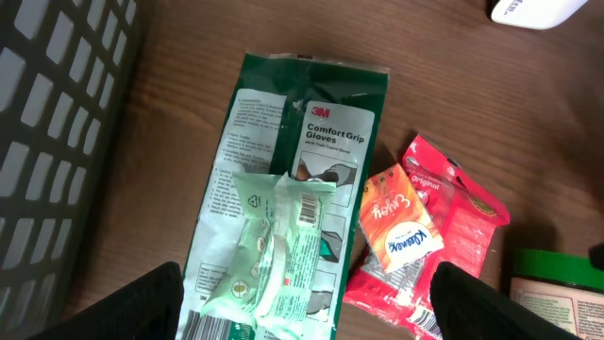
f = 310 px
With view-space z negative in front of the camera, would the white barcode scanner or the light green packet near 260,296 have a z of greater magnitude? Answer the light green packet near 260,296 or the white barcode scanner.
the white barcode scanner
If a tape measure were stretched from the white barcode scanner to the light green packet near 260,296, which way would it unroll in the image, right or left?
left
Cutting a taut straight cable from the camera to each object, which object, the white barcode scanner or the light green packet near 260,296, gets the shorter cable?
the light green packet
Turning the image 90 degrees counterclockwise, in which half would the white barcode scanner land, bottom or top?
top
Scanning the photo from top to bottom, which of the light green packet near 260,296 or the white barcode scanner would you reach last?
the light green packet
